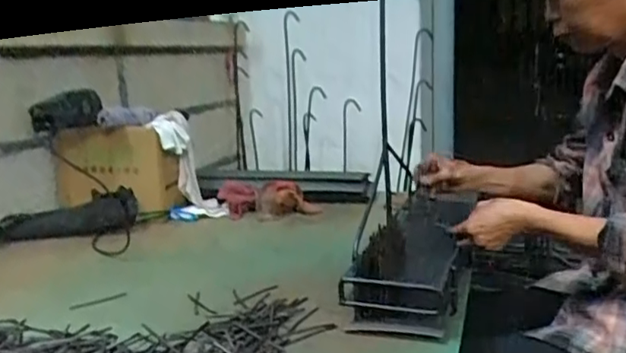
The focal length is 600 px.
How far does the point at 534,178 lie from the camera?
1.155 metres

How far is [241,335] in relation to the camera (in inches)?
33.62

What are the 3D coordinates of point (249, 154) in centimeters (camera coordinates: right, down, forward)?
(-26.6, -9.4, 250.0)

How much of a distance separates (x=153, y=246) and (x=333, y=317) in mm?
617

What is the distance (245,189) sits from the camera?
1674 millimetres

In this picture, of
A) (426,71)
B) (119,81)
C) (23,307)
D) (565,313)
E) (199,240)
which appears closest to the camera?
(565,313)

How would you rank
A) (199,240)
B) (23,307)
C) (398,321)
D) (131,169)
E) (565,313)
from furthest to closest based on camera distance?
(131,169), (199,240), (23,307), (565,313), (398,321)

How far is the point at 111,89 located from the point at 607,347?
5.018 ft

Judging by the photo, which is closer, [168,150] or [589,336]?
[589,336]

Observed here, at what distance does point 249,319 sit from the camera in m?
0.905

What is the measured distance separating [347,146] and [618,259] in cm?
161.4

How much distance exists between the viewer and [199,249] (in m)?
1.344

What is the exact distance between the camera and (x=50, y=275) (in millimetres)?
1214

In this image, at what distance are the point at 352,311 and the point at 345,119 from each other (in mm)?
1454

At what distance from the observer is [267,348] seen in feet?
2.674

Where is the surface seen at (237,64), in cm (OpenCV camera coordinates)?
(-30.0, -44.5, 237.0)

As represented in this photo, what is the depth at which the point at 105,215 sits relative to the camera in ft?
4.597

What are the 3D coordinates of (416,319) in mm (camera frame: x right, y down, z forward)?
(149, 204, 855)

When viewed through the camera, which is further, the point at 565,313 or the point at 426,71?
the point at 426,71

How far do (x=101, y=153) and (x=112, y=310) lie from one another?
1.988 ft

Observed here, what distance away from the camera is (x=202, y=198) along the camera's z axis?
1.649m

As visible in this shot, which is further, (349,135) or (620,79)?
(349,135)

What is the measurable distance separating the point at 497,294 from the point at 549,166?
0.884 feet
